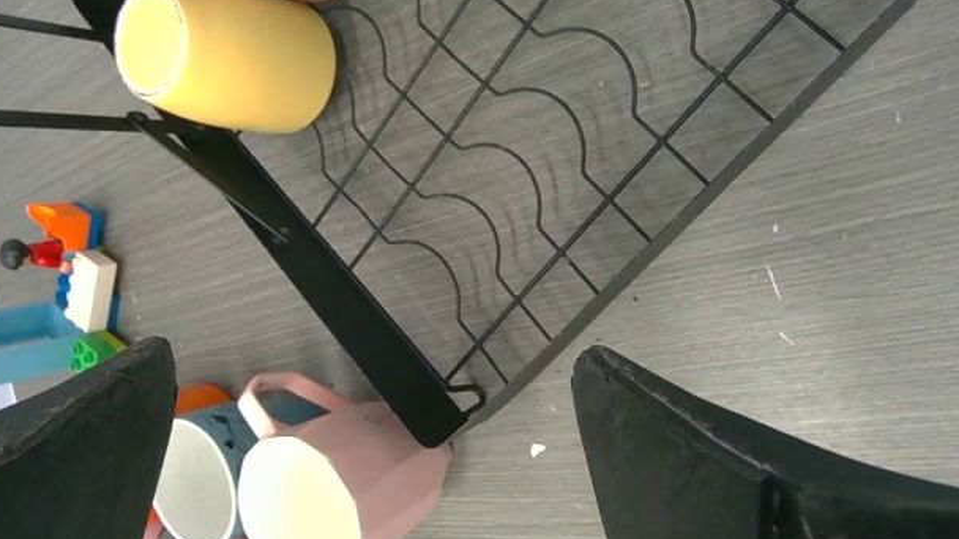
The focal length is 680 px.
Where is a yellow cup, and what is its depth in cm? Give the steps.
Location: (224, 49)
Opposite edges: (116, 33), (332, 76)
Apparent span = sqrt((332 - 116)^2 + (76 - 33)^2) = 220 px
Physical span ≈ 11.9 cm
Depth = focal length * physical span / apparent span = 680 * 11.9 / 220 = 36.8 cm
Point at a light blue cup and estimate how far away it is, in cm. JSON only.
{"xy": [210, 442], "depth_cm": 39.3}
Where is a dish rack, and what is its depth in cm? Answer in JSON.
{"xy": [535, 134], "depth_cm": 34.5}
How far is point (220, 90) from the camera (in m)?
0.353
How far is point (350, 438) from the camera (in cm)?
35.3
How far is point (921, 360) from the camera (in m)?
0.284
